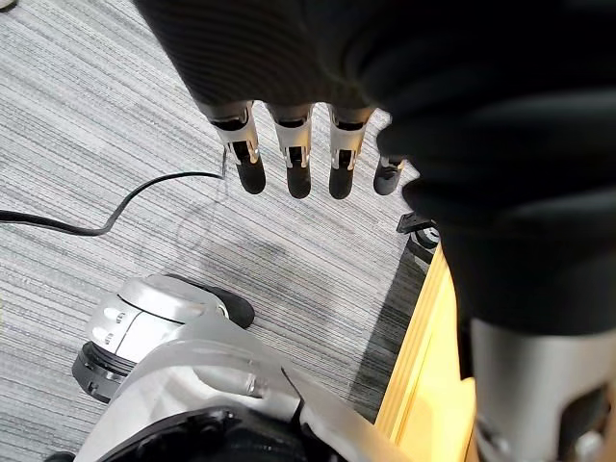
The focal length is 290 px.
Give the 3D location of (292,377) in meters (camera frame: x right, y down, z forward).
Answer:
(-0.009, 0.053, 0.111)

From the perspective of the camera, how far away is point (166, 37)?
70 mm

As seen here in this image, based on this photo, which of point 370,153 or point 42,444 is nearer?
point 42,444

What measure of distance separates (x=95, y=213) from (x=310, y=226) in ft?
1.294

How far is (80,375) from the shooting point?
8.45 inches

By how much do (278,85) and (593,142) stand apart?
0.073 meters

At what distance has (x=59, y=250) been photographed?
0.470 meters

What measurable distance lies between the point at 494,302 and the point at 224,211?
22.48 inches

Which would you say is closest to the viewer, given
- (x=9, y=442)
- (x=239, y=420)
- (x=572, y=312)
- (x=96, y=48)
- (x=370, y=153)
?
(x=572, y=312)

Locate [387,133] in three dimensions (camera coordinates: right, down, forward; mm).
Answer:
(15, -23, 63)

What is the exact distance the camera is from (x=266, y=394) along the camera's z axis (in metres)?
0.090

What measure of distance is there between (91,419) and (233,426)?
0.559 m

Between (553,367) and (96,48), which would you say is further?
(96,48)

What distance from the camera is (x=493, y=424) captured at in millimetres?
67

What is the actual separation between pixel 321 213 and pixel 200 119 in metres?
0.313

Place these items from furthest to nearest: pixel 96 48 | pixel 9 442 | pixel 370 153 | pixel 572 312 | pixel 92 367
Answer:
1. pixel 370 153
2. pixel 96 48
3. pixel 9 442
4. pixel 92 367
5. pixel 572 312

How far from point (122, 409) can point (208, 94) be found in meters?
0.104

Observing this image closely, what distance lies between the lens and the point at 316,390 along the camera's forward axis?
11.1 centimetres

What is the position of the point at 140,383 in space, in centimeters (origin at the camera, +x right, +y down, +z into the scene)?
(-5.9, 4.8, 9.8)

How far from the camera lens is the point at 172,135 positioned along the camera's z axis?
1.824 feet

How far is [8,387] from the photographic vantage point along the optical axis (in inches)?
16.77

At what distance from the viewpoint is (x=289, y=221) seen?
633 mm

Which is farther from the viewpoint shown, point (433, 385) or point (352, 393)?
point (352, 393)
